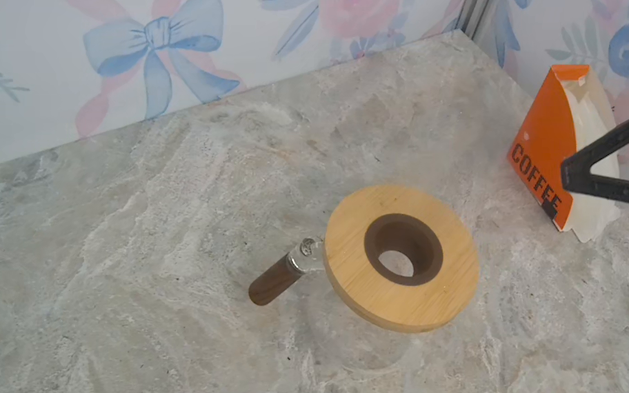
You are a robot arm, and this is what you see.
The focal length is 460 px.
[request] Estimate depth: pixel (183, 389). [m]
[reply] around 0.378 m
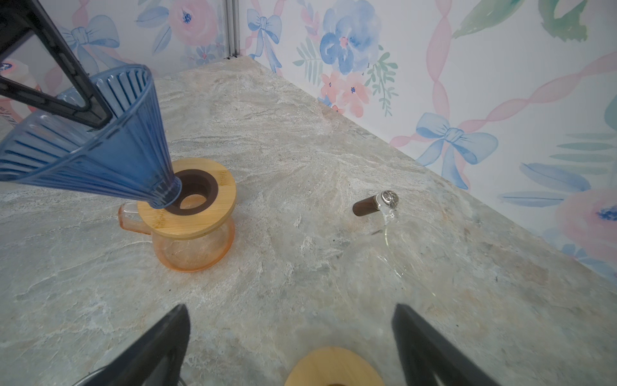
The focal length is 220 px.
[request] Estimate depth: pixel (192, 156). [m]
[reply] around 0.406 m
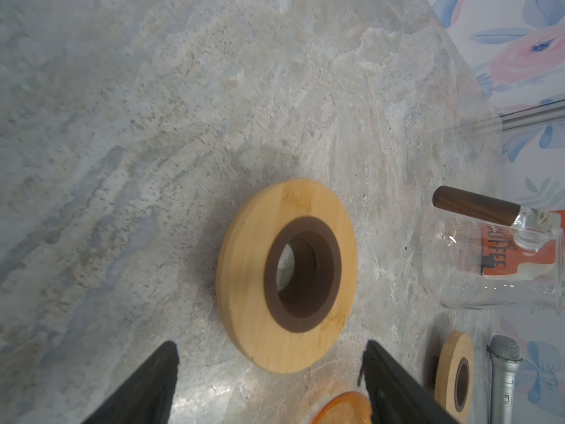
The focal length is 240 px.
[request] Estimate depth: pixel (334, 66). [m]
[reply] around 0.197 m
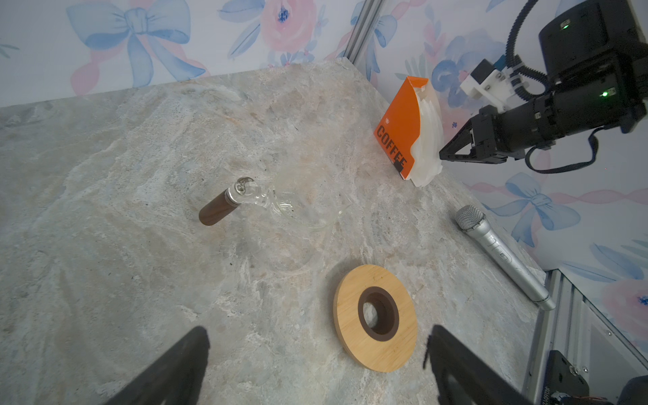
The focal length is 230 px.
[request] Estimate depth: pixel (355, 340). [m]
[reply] around 0.270 m
